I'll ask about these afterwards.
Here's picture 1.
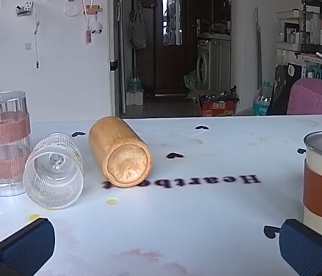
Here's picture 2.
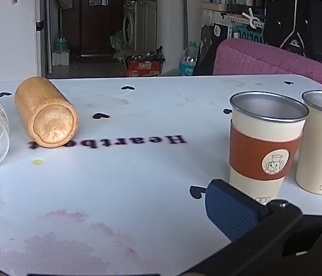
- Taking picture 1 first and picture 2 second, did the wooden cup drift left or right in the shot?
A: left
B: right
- A
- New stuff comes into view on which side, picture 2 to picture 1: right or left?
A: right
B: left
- B
